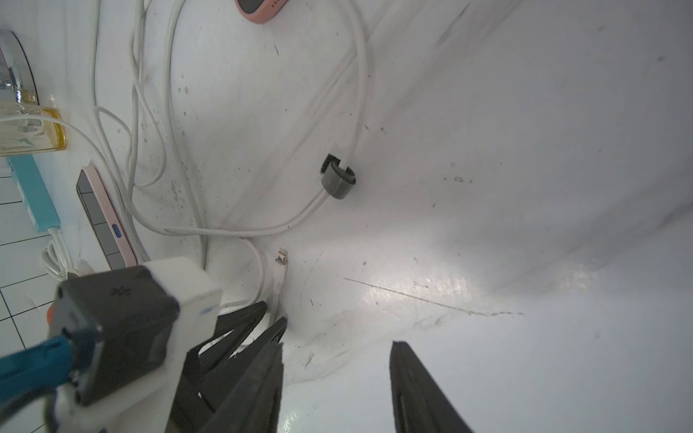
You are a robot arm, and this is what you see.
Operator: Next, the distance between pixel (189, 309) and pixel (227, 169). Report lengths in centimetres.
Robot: About 14.1 cm
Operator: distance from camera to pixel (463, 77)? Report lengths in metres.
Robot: About 0.109 m
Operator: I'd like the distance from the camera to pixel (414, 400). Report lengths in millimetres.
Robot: About 69 mm
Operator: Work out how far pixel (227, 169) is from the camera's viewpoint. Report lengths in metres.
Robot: About 0.202 m
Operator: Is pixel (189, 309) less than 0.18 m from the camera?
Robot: Yes
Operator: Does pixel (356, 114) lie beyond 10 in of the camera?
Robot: No
